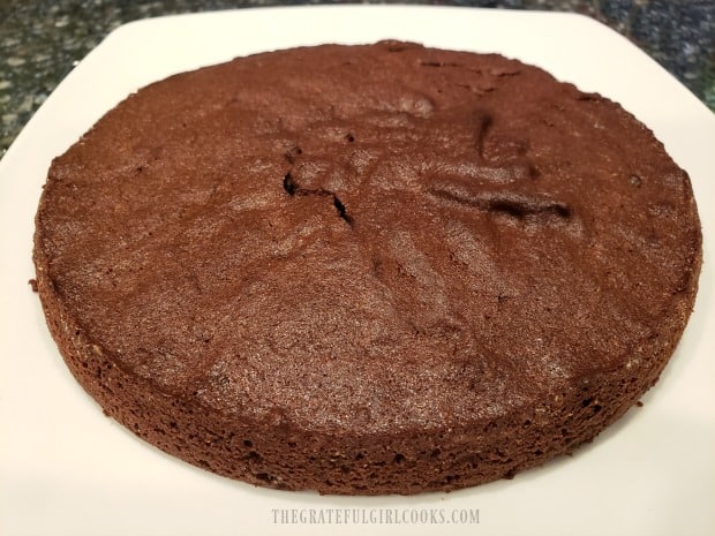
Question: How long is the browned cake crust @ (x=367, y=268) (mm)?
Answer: 228 mm

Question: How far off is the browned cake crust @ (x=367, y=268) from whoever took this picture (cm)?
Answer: 38.9 cm

